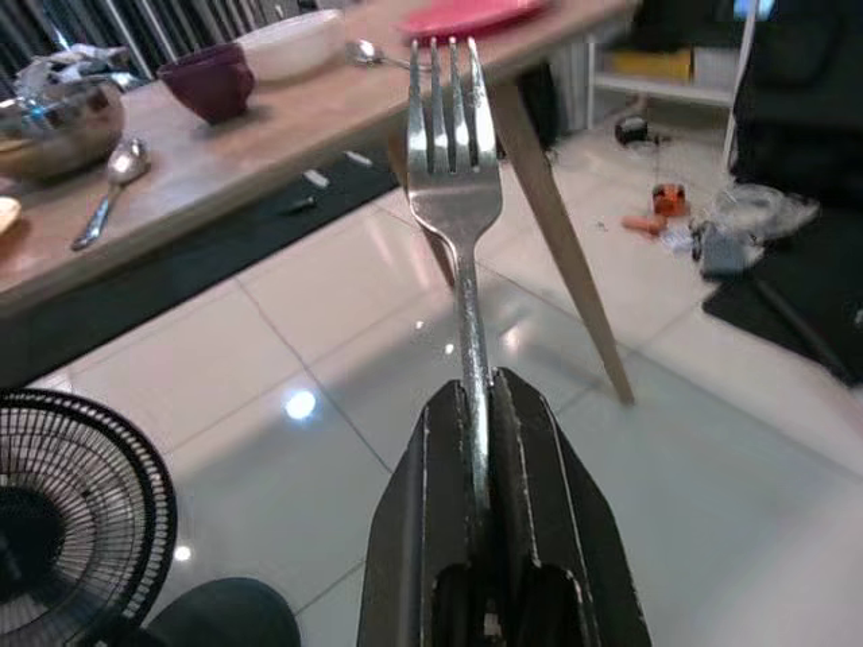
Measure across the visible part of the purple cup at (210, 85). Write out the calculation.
Physical size ≈ 7.7 cm
Edges: (178, 100), (248, 69)
Apparent size = sqrt((248 - 178)^2 + (100 - 69)^2) = 77 px
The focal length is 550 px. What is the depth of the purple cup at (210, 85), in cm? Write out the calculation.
Distance from the camera = focal length * physical size / apparent size = 550 * 7.7 / 77 = 55.0 cm
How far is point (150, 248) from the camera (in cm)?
40.9
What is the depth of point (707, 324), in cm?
111.0
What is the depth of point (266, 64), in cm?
62.9
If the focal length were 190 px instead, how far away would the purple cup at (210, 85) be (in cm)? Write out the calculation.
Distance from the camera = focal length * physical size / apparent size = 190 * 7.7 / 77 = 19.0 cm
